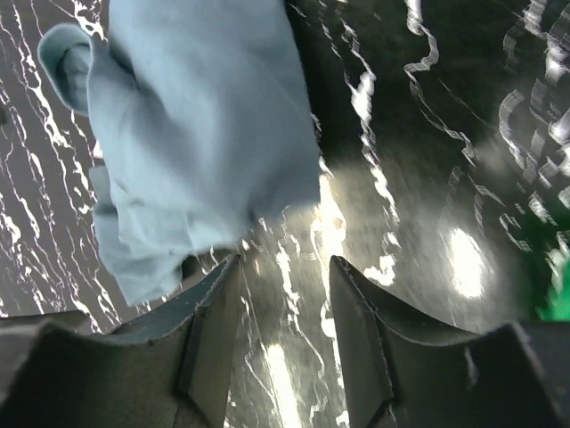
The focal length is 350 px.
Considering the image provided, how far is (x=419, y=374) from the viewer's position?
2.02 inches

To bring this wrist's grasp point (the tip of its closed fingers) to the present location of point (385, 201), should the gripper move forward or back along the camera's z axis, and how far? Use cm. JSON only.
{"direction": "forward", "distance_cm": 9.2}

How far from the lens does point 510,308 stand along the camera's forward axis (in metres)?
0.230

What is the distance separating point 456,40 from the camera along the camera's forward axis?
0.635 ft

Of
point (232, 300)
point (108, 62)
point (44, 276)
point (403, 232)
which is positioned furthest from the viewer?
point (44, 276)

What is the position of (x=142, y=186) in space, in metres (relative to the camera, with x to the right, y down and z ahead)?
(-0.070, -0.015, 0.168)

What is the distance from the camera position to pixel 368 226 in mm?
252

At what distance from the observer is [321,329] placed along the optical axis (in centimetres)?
30.1

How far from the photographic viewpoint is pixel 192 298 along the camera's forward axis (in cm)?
9.8

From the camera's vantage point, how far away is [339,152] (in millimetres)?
242

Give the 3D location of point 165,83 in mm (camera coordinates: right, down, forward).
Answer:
(-59, -65, 167)

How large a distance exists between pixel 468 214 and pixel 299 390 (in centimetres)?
23.1

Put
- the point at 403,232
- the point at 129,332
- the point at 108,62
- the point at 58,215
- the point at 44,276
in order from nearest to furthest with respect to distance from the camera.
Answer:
1. the point at 129,332
2. the point at 108,62
3. the point at 403,232
4. the point at 58,215
5. the point at 44,276

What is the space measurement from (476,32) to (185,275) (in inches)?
12.00

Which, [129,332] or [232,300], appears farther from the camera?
[232,300]

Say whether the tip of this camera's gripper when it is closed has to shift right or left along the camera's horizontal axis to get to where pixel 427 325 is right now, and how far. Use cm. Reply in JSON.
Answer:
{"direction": "right", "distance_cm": 3.2}

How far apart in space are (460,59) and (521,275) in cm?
13.9

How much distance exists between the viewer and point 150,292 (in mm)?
328

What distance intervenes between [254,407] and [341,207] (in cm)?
25.6

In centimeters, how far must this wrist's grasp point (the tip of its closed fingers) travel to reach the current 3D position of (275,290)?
16.4

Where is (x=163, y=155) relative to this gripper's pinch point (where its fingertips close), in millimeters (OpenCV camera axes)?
(-56, -48, 10)

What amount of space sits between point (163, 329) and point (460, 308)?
229 mm

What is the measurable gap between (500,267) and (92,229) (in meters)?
0.392

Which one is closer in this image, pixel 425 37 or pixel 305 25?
pixel 425 37

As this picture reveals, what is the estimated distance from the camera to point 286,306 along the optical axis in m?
0.308

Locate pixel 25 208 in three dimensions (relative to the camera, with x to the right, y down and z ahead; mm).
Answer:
(-326, -12, 427)

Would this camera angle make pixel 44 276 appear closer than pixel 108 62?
No
